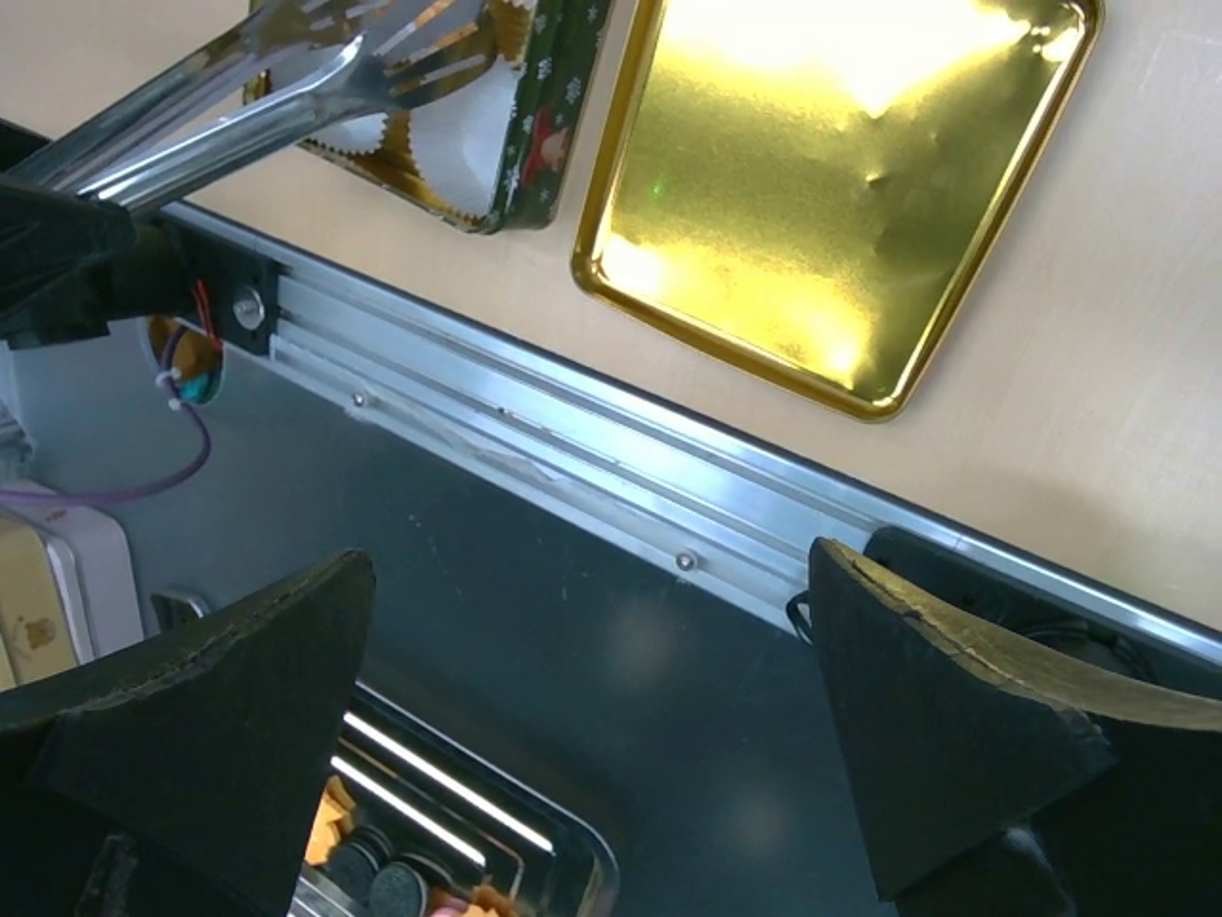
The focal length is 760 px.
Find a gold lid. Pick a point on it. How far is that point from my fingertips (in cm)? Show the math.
Where the fingertips would meet: at (587, 562), depth ≈ 14.9 cm
Gold lid: at (841, 172), depth ≈ 31.4 cm
Forward = object depth - fingertip depth = 31.4 - 14.9 = 16.5 cm
Right of the fingertips ≈ 10.0 cm
Down from the fingertips ≈ -14.1 cm
Straight-line distance = sqrt(forward^2 + right^2 + down^2) = sqrt(16.5^2 + 10.0^2 + (-14.1)^2) = 23.9 cm
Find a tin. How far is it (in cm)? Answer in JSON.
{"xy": [545, 115], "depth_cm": 33.5}
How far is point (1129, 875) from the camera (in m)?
0.06
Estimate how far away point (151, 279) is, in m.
0.50
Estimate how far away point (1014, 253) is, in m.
0.29
